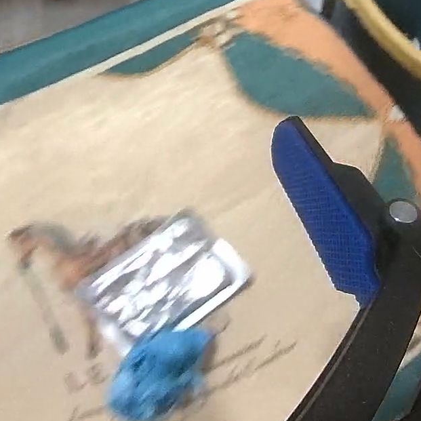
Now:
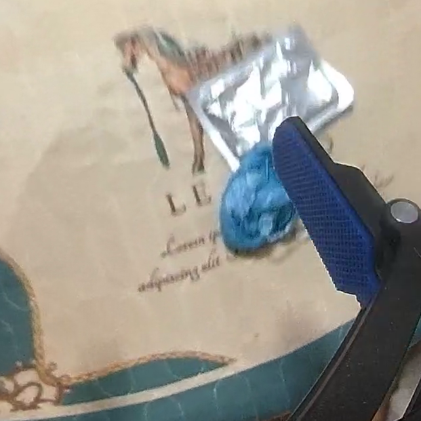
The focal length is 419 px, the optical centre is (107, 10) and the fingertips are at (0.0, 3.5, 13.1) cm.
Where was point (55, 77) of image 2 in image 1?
out of view
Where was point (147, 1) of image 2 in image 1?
[39, 190]
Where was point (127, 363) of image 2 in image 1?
out of view
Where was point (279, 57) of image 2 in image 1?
[168, 247]
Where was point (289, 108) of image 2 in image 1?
[176, 301]
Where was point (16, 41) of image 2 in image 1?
out of view
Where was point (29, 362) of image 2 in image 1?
out of view
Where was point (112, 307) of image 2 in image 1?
out of view
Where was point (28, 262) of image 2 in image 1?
out of view
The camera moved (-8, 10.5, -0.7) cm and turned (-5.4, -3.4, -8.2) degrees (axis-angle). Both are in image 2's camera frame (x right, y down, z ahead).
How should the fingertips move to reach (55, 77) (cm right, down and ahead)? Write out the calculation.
Same point in image 1: out of view, so can't triangulate
Estimated depth ≈ 27.5 cm
Right of the camera = (x - centre x) · depth / focal length = (55 - 107) · 27.5 / 419 = -3.4 cm
Down from the camera = (y - centre y) · depth / focal length = (77 - 10) · 27.5 / 419 = 4.4 cm
Offset = (right, down, depth) - fingertips = (-3.4, 4.4, 27.5) - (0.0, 3.5, 13.1) = (-3.4, 0.9, 14.4) cm
Is that point where the fingertips would close? no
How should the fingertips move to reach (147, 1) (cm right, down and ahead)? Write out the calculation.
Same point in image 1: (39, 190)
Lens distortion: too large to triangulate
Estimated depth ≈ 30.7 cm
Right of the camera = (x - centre x) · depth / focal length = (147 - 107) · 30.7 / 419 = 2.9 cm
Down from the camera = (y - centre y) · depth / focal length = (1 - 10) · 30.7 / 419 = -0.7 cm
Offset = (right, down, depth) - fingertips = (2.9, -0.7, 30.7) - (0.0, 3.5, 13.1) = (2.9, -4.2, 17.6) cm
Is that point where the fingertips would close? no
